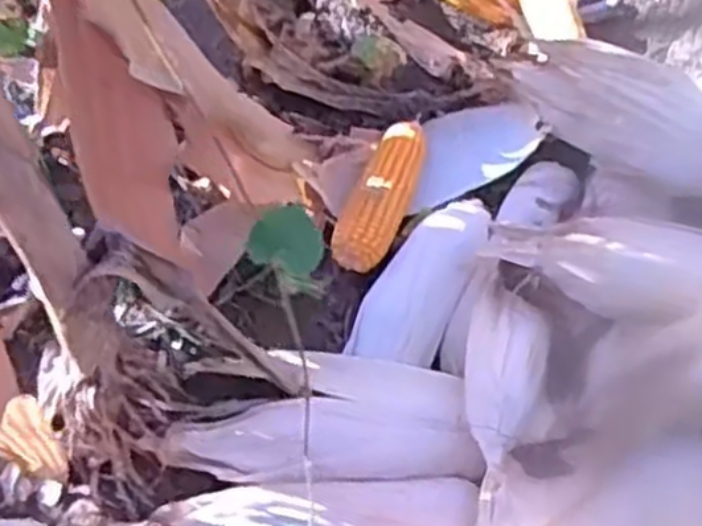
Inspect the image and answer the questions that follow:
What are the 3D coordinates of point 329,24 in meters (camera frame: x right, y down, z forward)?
(-0.018, -0.221, 0.902)

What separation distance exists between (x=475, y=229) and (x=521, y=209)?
0.154 ft

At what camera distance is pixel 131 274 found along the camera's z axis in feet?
1.78

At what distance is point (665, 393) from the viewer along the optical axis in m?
0.63

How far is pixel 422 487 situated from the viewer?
0.66 meters

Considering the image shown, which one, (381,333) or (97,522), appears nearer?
(97,522)

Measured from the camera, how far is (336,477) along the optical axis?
66.3cm

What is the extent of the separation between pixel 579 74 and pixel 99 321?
1.351ft

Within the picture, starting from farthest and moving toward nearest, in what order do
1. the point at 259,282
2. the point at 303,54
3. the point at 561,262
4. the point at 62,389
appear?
the point at 303,54
the point at 259,282
the point at 561,262
the point at 62,389

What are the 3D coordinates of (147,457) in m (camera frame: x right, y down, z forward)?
(-0.138, 0.133, 0.666)

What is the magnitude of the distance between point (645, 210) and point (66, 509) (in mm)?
479

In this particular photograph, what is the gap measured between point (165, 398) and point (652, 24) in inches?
22.62

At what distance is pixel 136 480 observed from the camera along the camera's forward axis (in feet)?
2.15

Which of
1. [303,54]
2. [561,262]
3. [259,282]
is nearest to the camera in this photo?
[561,262]

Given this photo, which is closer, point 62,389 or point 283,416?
point 62,389

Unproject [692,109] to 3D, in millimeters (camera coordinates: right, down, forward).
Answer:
(257, -116, 713)

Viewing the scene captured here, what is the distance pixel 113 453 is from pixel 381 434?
0.593ft

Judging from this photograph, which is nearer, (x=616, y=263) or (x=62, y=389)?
(x=62, y=389)

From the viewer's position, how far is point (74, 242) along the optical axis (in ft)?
1.68

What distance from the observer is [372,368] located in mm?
688

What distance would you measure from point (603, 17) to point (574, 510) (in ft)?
1.66

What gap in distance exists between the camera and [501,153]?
2.668 feet

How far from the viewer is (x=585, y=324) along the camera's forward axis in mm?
705
